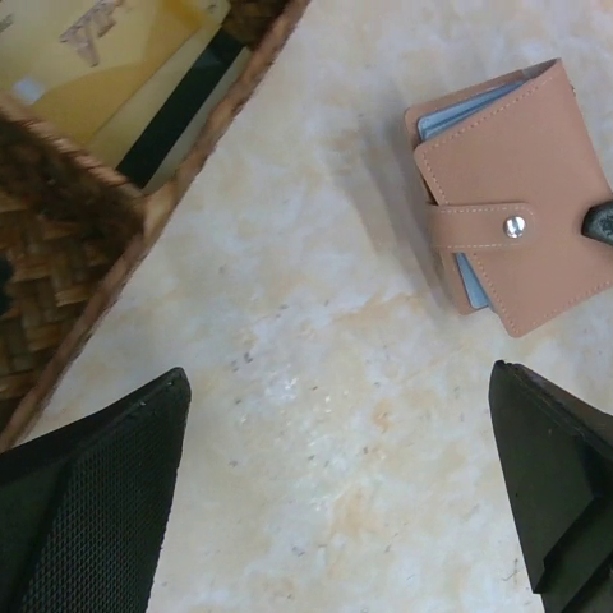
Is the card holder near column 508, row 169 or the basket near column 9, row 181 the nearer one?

I'd say the basket.

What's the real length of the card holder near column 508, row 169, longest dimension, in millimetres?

About 114 millimetres.

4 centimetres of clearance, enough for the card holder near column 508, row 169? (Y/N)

N

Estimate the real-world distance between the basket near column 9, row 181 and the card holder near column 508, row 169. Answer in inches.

approx 7.8 inches

